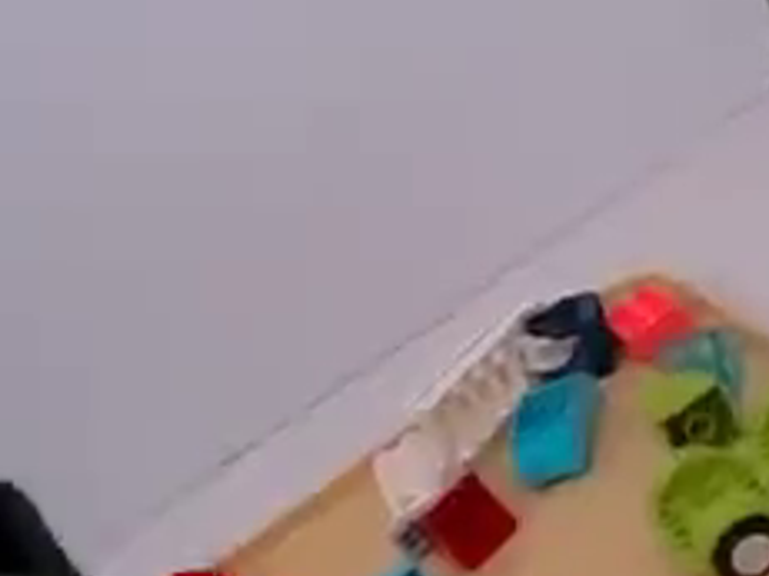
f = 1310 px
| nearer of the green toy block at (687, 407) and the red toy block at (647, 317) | green toy block |
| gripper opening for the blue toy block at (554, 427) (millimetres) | 39 |
